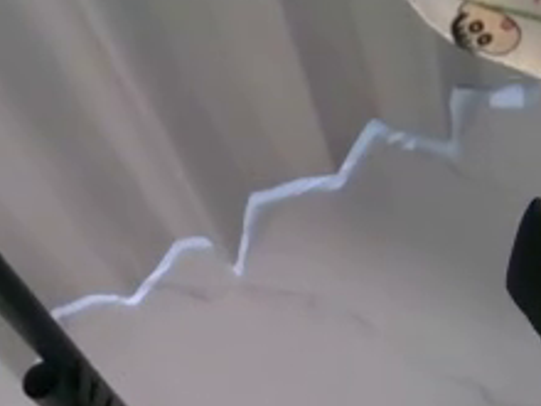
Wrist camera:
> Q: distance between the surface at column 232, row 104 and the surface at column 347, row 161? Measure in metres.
0.268 metres
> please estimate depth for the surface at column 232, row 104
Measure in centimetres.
125.6 centimetres
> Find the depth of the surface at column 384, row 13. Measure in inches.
48.4 inches
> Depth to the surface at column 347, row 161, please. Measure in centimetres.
142.7 centimetres
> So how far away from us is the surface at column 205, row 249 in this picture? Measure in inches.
54.9 inches
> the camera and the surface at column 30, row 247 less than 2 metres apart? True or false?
True
